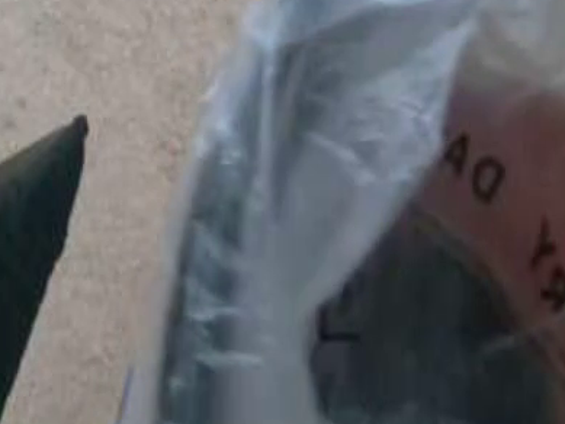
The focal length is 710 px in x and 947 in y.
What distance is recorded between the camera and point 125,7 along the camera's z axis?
1.299 feet

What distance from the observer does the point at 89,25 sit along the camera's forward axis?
0.393m

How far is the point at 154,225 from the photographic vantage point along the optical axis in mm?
386

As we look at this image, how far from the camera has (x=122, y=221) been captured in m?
0.383

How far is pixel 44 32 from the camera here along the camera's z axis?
1.275ft
